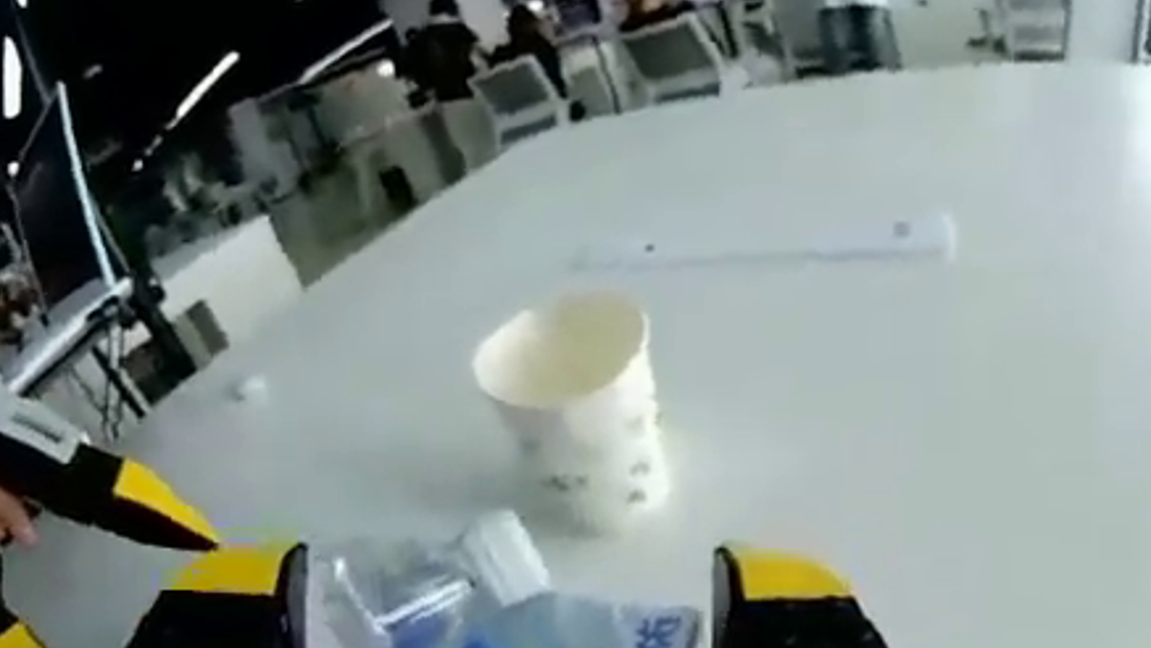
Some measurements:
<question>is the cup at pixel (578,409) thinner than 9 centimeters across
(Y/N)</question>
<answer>Y</answer>
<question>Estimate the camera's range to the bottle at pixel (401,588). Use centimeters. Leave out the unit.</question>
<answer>16</answer>
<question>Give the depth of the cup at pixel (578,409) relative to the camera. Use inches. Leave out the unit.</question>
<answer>7</answer>
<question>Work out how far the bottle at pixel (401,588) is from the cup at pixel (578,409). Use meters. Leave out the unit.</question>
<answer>0.08</answer>
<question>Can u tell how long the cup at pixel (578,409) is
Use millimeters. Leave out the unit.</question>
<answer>99</answer>
